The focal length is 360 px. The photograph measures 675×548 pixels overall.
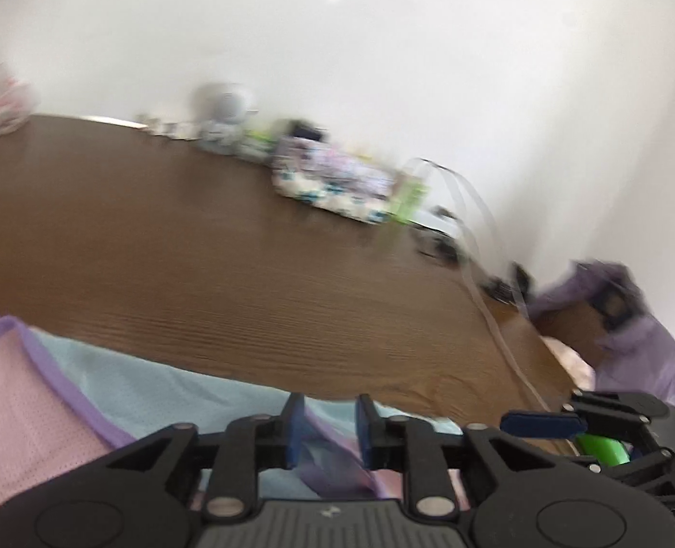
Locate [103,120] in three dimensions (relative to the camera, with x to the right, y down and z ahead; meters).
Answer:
(-0.442, -0.310, 0.533)

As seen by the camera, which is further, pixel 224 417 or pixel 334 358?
pixel 334 358

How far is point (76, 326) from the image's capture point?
18.6 cm

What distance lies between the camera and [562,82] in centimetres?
74.8

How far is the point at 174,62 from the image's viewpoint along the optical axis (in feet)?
1.766

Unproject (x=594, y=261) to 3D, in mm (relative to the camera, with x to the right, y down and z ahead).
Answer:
(740, -60, 837)

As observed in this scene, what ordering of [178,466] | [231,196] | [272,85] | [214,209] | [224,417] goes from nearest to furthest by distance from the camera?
[178,466] → [224,417] → [214,209] → [231,196] → [272,85]

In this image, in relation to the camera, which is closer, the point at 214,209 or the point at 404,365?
the point at 404,365

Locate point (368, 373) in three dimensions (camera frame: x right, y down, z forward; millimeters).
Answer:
(26, 80, 280)

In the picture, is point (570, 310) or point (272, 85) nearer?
point (272, 85)

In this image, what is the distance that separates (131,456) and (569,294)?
42.70 inches

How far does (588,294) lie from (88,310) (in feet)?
3.648

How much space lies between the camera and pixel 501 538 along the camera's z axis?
1.62 inches

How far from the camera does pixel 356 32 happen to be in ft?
1.967

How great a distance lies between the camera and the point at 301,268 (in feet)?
1.230

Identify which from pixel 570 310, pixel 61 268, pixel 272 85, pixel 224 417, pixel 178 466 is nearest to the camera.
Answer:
pixel 178 466

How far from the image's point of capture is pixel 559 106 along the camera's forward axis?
0.794 m

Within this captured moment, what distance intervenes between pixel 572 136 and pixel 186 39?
103.8 centimetres

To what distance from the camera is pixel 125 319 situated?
0.212 m

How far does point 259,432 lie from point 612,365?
95.6 cm

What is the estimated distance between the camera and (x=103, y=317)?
0.203m

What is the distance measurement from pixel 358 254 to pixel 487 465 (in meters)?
0.414

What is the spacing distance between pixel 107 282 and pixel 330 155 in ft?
1.185
